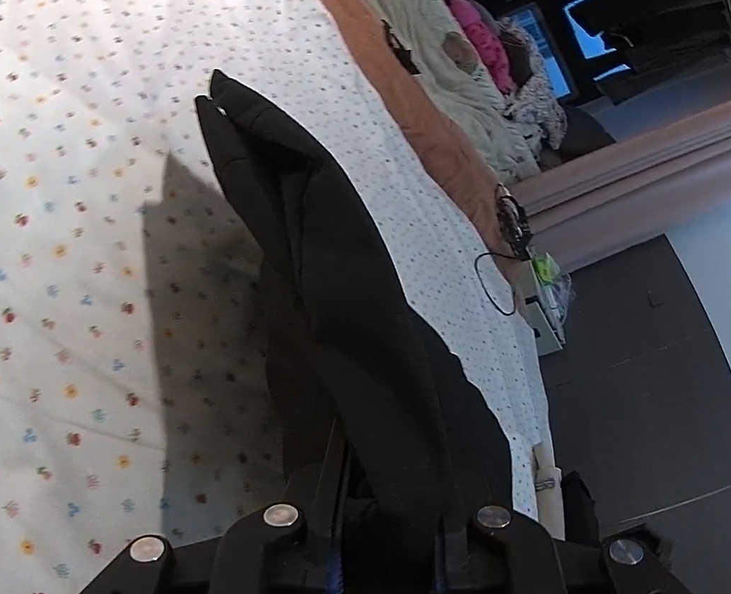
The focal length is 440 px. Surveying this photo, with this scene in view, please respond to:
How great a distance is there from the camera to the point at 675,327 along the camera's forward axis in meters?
1.61

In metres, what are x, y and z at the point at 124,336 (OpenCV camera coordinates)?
(-0.135, 0.020, 0.219)

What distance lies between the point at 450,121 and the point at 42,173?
0.87 metres

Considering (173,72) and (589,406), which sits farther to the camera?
(589,406)

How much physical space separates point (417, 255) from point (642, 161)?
1.47m

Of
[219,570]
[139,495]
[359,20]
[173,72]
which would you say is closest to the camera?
[219,570]

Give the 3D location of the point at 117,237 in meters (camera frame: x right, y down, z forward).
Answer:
(-0.154, -0.039, 0.241)

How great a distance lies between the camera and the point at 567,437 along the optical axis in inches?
64.88

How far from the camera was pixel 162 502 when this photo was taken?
0.647 feet

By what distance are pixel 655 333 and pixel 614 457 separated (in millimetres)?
607

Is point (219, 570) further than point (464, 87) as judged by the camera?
No

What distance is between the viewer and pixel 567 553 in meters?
0.07

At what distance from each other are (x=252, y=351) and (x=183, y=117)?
21.7 centimetres

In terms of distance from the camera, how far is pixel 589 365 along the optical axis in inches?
70.14

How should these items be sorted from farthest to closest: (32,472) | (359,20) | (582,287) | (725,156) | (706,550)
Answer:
(582,287), (725,156), (706,550), (359,20), (32,472)

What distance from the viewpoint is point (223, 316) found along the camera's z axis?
0.29m

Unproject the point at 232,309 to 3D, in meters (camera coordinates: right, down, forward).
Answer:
(-0.093, 0.008, 0.300)

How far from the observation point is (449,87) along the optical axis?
3.827 feet

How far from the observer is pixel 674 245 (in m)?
1.82

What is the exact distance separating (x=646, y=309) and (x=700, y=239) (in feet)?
1.71

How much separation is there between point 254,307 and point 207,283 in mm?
42

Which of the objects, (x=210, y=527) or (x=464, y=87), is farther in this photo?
(x=464, y=87)

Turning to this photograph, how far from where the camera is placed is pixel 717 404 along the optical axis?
1.30 m
